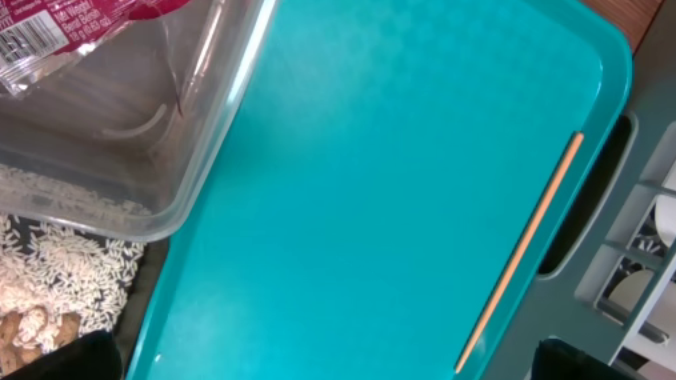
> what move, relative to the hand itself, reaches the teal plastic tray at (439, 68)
0.081 metres to the right, 0.022 metres up and 0.248 metres forward
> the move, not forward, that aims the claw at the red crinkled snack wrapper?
0.143 metres to the left and 0.065 metres up
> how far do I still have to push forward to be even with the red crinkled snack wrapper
About 0.145 metres
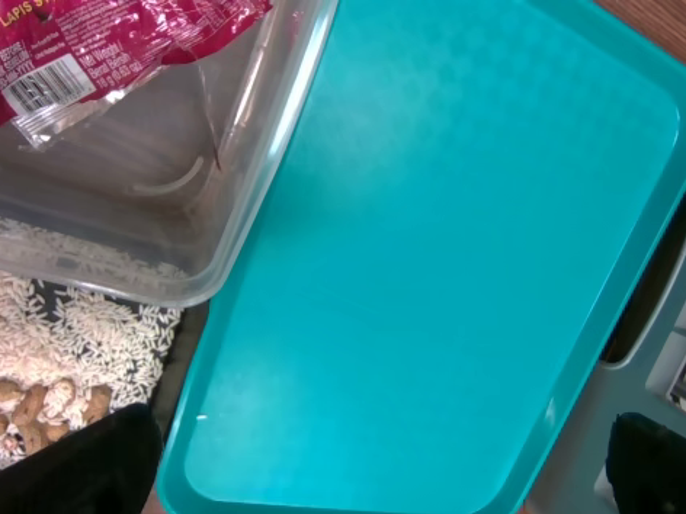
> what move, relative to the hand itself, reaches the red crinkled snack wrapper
0.145 metres to the left, 0.065 metres up and 0.143 metres forward
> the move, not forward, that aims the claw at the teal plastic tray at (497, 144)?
0.075 metres to the right and 0.005 metres up
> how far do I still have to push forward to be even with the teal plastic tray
About 0.246 metres
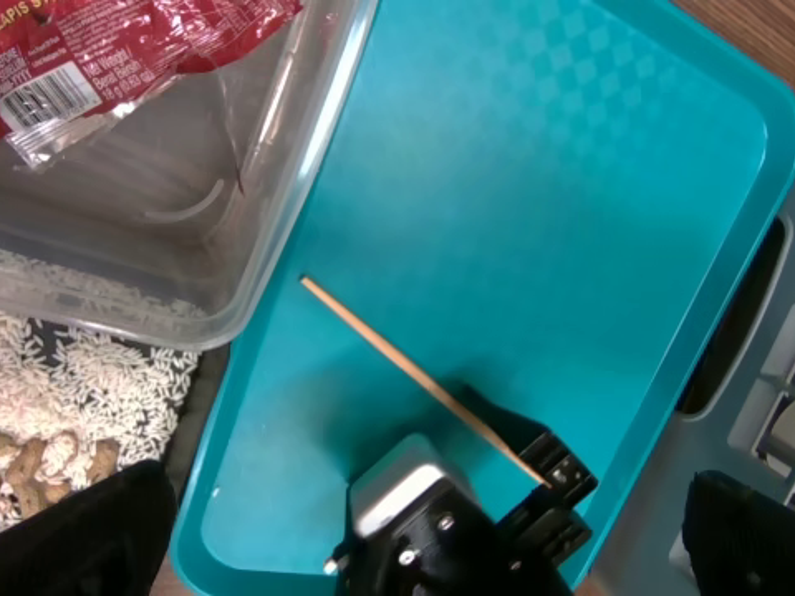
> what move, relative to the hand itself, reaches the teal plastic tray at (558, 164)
0.075 metres to the right, 0.005 metres up and 0.246 metres forward
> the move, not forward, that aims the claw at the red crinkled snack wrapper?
0.145 metres to the left and 0.065 metres up
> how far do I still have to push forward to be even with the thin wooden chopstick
About 0.197 metres
